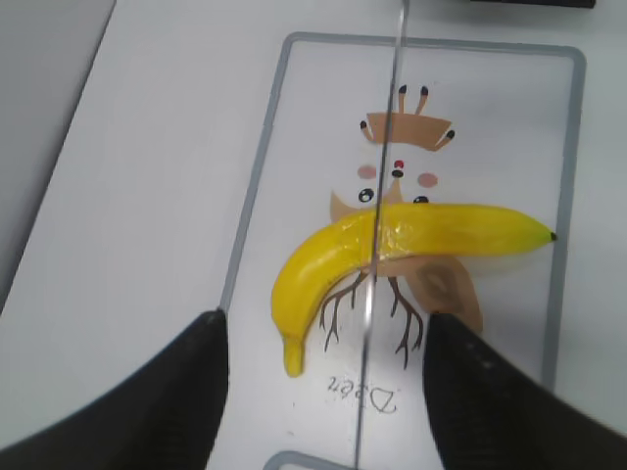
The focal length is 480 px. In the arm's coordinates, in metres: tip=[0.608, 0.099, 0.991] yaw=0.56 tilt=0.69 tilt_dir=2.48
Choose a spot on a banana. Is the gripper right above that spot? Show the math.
Banana: pixel (414, 229)
Spot straight below the gripper: (405, 358)
Gap right in the picture ≈ 0.013 m
Gap up in the picture ≈ 0.076 m
Picture right, in the arm's axes = (cos(yaw), sin(yaw)) = (cos(0.56), sin(0.56)) = (0.847, 0.531)
Picture up, in the arm's axes = (-sin(yaw), cos(yaw)) = (-0.531, 0.847)
Move = gap right * picture right + gap up * picture up = 0.013 * (0.847, 0.531) + 0.076 * (-0.531, 0.847) = (-0.029, 0.071) m
New position = tip + move = (0.608, 0.099) + (-0.029, 0.071) = (0.579, 0.170) m
Length of the move = sqrt((-0.029)^2 + 0.071^2) = 0.077 m
Lined up (within 0.02 m)? 0.077 >= 0.02, so no
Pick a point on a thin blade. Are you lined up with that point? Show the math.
Thin blade: pixel (402, 34)
Spot straight below the gripper: (405, 358)
Gap right in the picture ≈ 0.009 m
Gap up in the picture ≈ 0.238 m
Picture right, in the arm's axes = (cos(yaw), sin(yaw)) = (cos(0.56), sin(0.56)) = (0.847, 0.531)
Picture up, in the arm's axes = (-sin(yaw), cos(yaw)) = (-0.531, 0.847)
Move = gap right * picture right + gap up * picture up = 0.009 * (0.847, 0.531) + 0.238 * (-0.531, 0.847) = (-0.119, 0.206) m
New position = tip + move = (0.608, 0.099) + (-0.119, 0.206) = (0.489, 0.305) m
Length of the move = sqrt((-0.119)^2 + 0.206^2) = 0.238 m
Lined up (within 0.02 m)? 0.238 >= 0.02, so no
